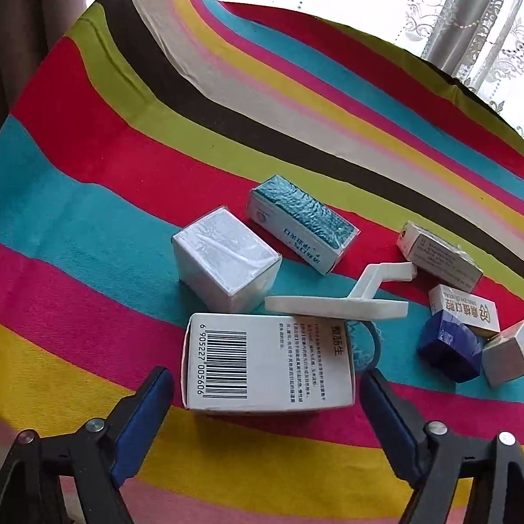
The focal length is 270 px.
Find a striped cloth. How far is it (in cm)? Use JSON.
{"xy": [168, 103], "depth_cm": 18.9}
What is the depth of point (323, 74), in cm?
29.9
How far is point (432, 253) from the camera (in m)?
0.170
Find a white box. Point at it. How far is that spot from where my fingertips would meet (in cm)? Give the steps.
Where the fingertips would meet: at (264, 365), depth ≈ 13.1 cm
White box: at (242, 363), depth ≈ 10.1 cm
Forward = object depth - fingertip depth = 10.1 - 13.1 = -3.0 cm
Right of the fingertips ≈ -0.9 cm
Down from the fingertips ≈ -0.9 cm
Total distance = √(forward² + right² + down²) = √((-3.0)² + (-0.9)² + (-0.9)²) = 3.3 cm
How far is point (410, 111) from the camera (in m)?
0.337
